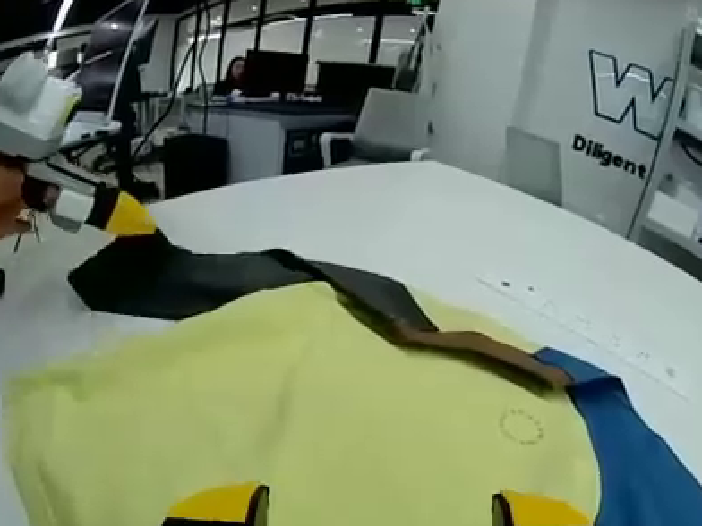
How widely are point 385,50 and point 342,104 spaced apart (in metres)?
1.12

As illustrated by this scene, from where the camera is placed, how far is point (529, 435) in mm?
215

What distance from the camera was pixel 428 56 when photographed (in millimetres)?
2226

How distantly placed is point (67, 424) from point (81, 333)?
103mm

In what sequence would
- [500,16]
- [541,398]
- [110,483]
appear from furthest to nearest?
[500,16]
[541,398]
[110,483]

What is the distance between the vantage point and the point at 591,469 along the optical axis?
183 millimetres

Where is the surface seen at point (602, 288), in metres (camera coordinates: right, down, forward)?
(0.361, 0.025, 0.460)

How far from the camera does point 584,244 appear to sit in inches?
24.81

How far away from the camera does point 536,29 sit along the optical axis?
6.200 ft

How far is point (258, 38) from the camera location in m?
4.37

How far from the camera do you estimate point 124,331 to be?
0.879 feet

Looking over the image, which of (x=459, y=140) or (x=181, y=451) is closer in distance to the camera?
(x=181, y=451)

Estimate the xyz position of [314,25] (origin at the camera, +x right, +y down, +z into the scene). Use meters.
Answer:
(-0.451, -2.775, 3.758)

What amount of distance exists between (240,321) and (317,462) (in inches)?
5.55

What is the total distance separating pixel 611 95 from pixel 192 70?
598.0 centimetres

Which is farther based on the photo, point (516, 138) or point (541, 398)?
point (516, 138)

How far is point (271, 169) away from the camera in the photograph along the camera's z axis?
2.14 metres

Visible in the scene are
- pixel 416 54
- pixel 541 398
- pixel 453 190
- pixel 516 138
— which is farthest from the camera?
pixel 416 54

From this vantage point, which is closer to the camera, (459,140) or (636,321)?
(636,321)

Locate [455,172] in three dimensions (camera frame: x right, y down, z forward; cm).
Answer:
(28.4, -25.6, 100.3)

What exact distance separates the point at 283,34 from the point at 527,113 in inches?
130.48

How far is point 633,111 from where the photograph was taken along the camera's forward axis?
1770 millimetres

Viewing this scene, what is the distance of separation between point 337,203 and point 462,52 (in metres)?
2.18
